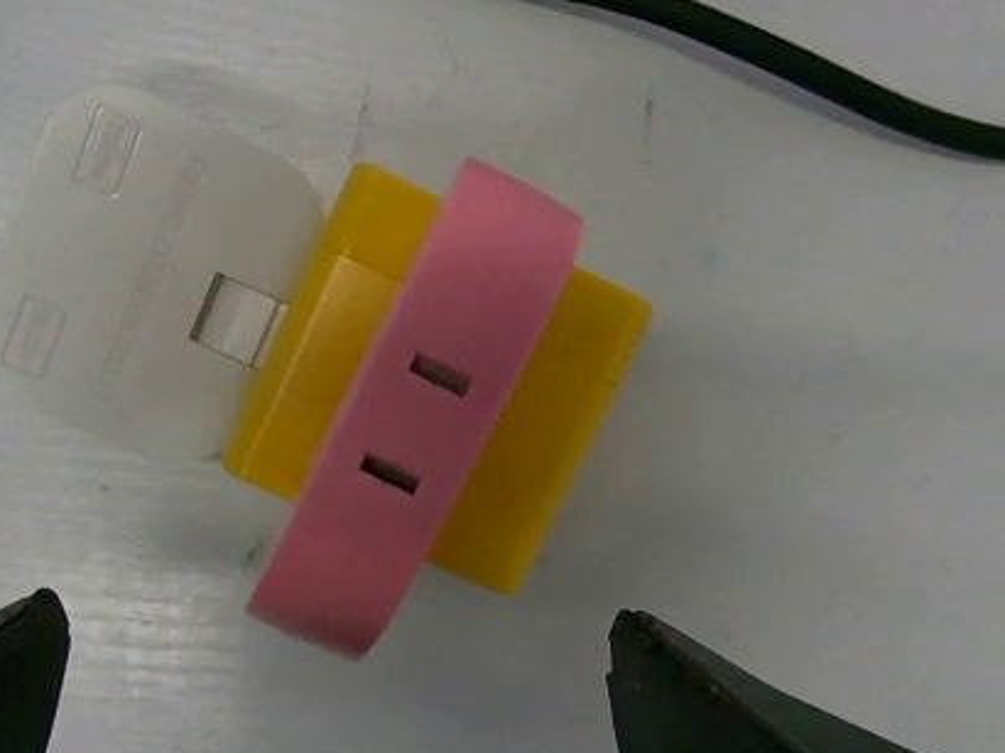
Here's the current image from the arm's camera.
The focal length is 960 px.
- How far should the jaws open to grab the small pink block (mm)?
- Best guess: 17 millimeters.
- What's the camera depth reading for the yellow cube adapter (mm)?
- The camera is 161 millimeters from the yellow cube adapter.
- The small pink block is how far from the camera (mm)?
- Depth: 109 millimeters.
